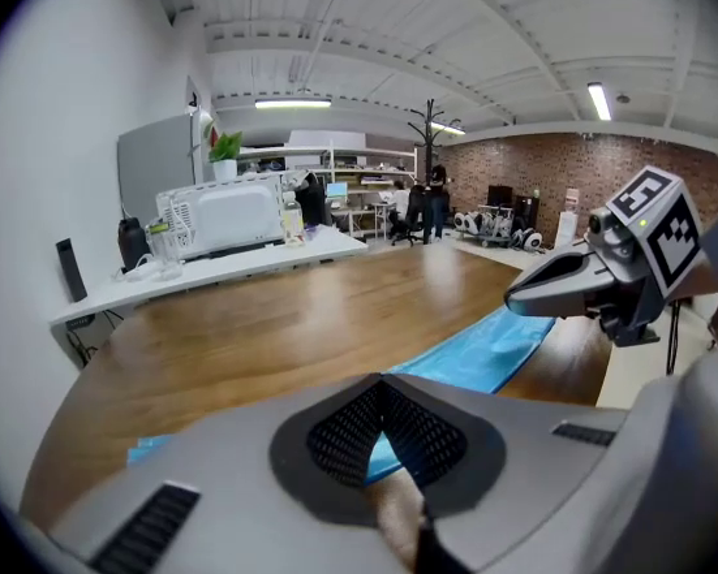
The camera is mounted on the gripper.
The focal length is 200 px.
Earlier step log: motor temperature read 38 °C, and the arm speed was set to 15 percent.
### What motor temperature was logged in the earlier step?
The motor temperature was logged as 38 °C.

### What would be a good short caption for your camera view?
Robot grippers over a wooden table in a workshop

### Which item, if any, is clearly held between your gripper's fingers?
Nothing is clearly held.

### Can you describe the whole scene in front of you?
A wooden tabletop with a piece of blue material on it fills the foreground, with another robot gripper carrying black-and-white markers on the right. To the left, a white counter holds a white microwave, a potted plant and a few bottles. Behind are shelves, desks, people and a brick wall under a white ceiling with lights.

### How much is the distance from the spot at [442, 246] to the spot at [261, 198] in feet? A rough figure will do.
about 2ft

